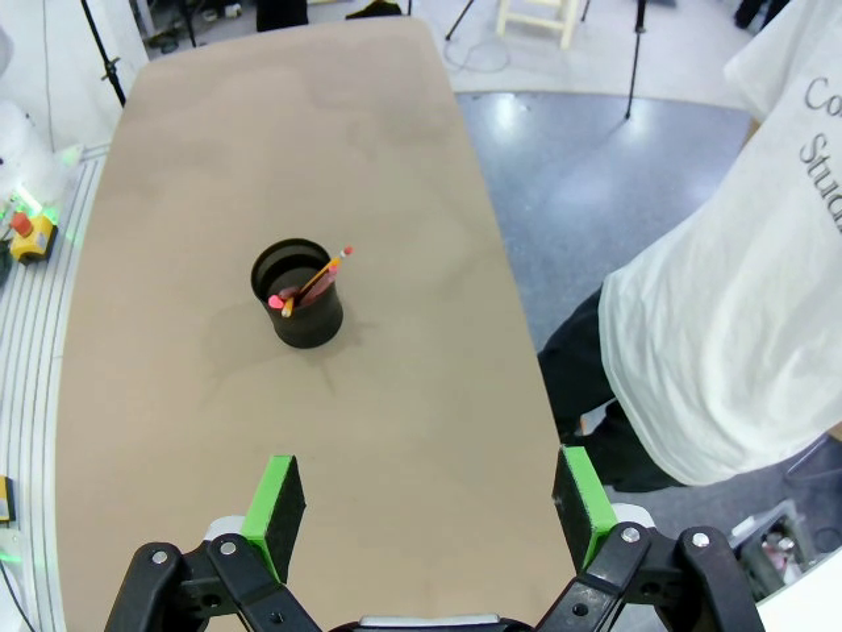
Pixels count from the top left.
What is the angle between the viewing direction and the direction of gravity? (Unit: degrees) 26°.
